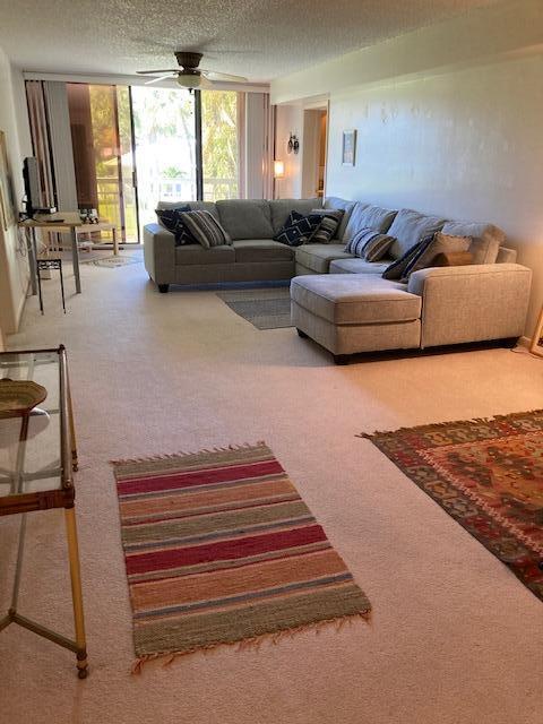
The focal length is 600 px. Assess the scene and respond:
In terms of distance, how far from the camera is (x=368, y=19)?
177 inches

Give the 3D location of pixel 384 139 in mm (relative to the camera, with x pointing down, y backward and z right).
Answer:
(-2245, -6012, 1137)

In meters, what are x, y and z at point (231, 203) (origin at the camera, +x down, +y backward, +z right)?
(-1.77, -6.62, -0.45)

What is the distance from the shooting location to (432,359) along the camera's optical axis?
4.16m

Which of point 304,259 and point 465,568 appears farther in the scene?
point 304,259

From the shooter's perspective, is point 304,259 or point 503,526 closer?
point 503,526

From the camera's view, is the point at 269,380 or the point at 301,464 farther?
the point at 269,380

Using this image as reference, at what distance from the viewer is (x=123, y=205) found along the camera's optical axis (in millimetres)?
8852

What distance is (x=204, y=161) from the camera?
903cm

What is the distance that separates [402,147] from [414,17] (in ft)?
4.53

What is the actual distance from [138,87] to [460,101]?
526 cm

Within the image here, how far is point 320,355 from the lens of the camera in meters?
4.16

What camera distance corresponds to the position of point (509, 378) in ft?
12.4

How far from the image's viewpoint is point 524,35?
3951 millimetres

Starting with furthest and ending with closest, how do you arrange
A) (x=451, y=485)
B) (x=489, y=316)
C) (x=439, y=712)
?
(x=489, y=316), (x=451, y=485), (x=439, y=712)

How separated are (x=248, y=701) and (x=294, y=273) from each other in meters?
5.08

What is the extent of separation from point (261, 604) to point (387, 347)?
2501mm

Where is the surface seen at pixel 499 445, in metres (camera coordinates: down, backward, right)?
(0.40, -2.88, 1.10)

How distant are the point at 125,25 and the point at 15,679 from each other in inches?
186

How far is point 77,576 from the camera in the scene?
1509 mm

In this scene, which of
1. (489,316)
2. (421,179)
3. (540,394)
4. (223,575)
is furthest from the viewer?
(421,179)

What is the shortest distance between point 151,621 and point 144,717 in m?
0.32

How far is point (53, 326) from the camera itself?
4754 mm
